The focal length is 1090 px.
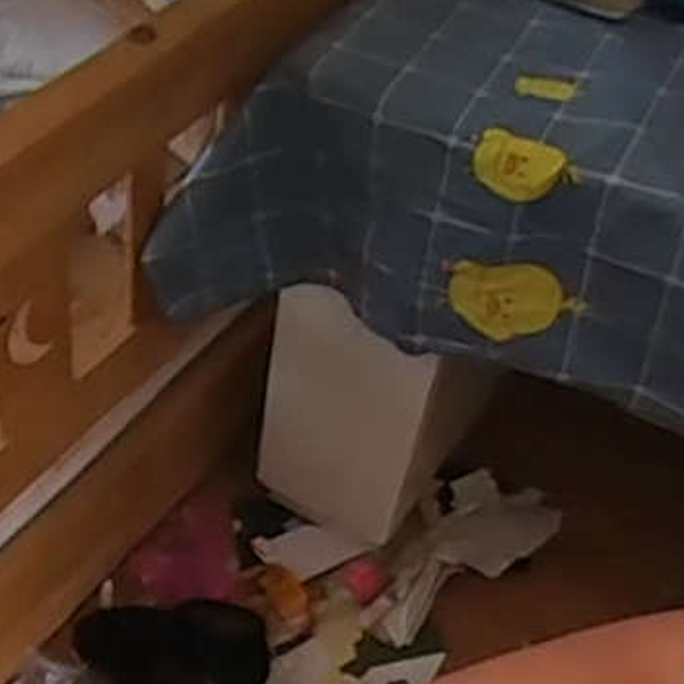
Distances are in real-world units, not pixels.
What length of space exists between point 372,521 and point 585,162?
0.758 m

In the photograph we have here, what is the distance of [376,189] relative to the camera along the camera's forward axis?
117.0cm

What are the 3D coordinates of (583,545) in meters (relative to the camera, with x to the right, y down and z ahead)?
(0.468, 0.399, 2.155)

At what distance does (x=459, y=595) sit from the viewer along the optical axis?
157.5cm

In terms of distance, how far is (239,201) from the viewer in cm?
123.6

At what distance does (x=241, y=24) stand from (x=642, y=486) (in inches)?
49.14

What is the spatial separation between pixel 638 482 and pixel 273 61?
3.812ft

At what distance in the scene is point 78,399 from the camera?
123.7 centimetres

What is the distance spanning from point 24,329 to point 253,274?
316mm

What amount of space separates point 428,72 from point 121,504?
726 mm

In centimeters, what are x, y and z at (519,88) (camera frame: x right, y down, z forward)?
(17.5, -25.1, 116.0)

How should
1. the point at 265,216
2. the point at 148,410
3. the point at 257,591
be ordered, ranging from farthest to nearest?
the point at 257,591 → the point at 148,410 → the point at 265,216

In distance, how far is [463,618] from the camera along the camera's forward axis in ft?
5.184

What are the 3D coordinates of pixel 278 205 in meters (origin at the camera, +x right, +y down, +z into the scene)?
(-0.072, -0.149, 1.232)

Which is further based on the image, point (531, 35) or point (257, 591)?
point (257, 591)

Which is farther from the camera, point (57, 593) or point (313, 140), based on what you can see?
point (57, 593)

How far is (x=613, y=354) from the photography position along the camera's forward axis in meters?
1.146

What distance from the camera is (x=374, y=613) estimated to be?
1.554 meters

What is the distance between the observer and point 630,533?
83.13 inches

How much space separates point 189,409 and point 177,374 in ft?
0.332

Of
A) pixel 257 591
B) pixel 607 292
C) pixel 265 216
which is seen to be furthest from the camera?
pixel 257 591

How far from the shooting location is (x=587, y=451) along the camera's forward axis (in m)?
1.973
